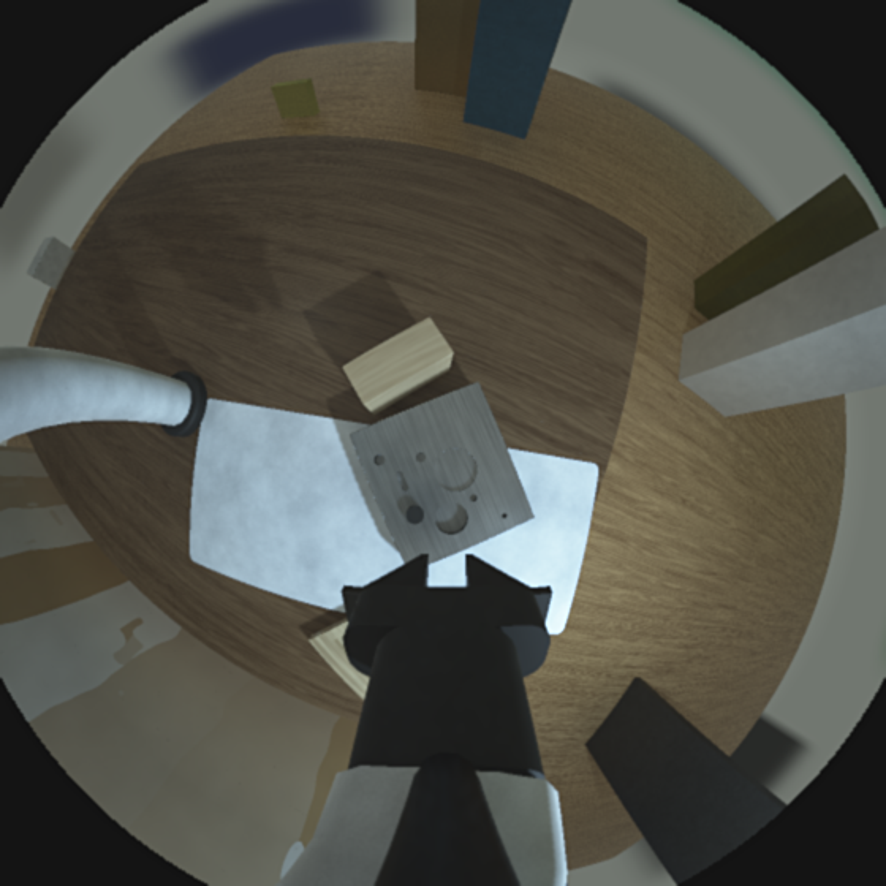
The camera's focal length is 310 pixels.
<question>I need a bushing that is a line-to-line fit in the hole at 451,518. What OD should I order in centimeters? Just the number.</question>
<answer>3.3</answer>
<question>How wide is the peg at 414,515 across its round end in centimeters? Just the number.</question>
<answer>1.8</answer>
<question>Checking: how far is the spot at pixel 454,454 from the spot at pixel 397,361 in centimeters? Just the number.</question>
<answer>10.7</answer>
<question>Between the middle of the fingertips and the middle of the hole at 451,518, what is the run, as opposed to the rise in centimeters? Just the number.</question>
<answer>1.3</answer>
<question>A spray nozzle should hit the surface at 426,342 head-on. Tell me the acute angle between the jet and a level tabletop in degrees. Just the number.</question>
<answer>90</answer>
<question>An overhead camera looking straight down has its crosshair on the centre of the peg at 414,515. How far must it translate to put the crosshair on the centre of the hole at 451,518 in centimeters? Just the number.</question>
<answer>3.7</answer>
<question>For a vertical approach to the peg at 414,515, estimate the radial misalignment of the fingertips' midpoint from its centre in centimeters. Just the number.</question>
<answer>2.4</answer>
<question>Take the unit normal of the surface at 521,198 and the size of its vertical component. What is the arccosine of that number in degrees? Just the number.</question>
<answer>0</answer>
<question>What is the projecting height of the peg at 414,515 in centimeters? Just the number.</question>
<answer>0.8</answer>
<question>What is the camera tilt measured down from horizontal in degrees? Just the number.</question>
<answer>85</answer>
